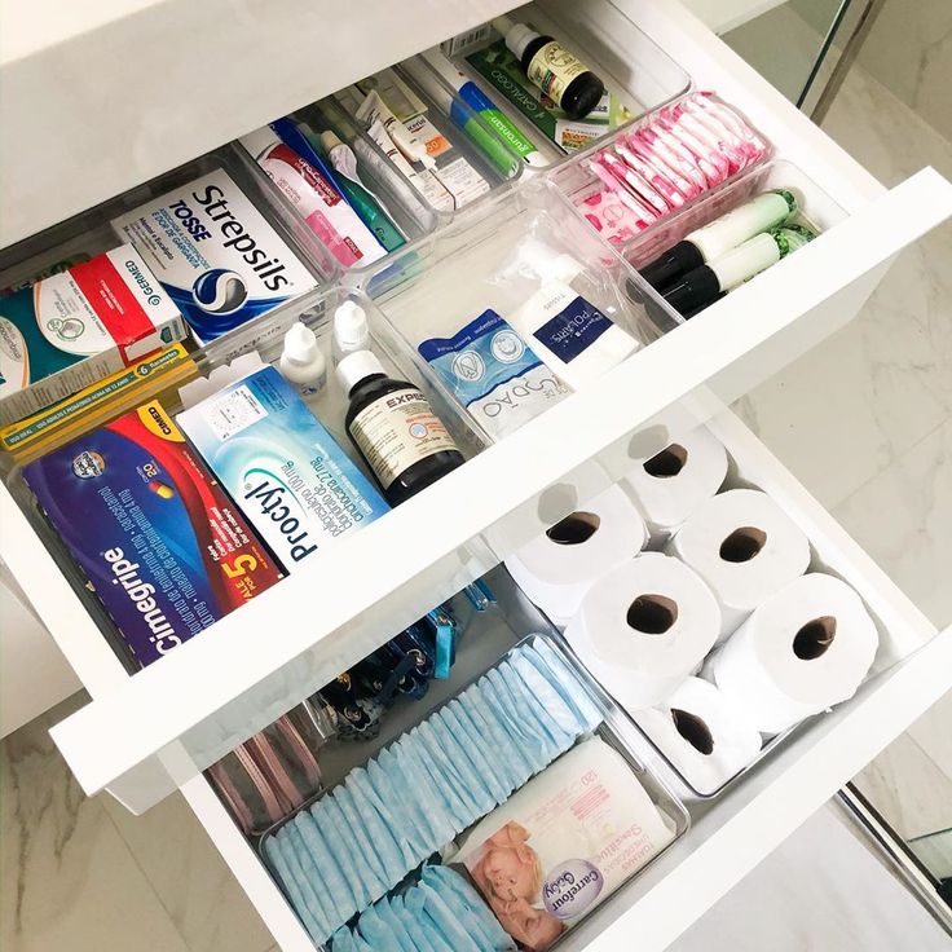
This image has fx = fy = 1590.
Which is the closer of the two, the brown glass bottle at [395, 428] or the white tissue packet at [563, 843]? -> The closer one is the brown glass bottle.
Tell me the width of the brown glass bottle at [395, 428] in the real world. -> Close to 47 millimeters.
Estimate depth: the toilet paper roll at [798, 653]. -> It's roughly 1080 millimeters from the lens.
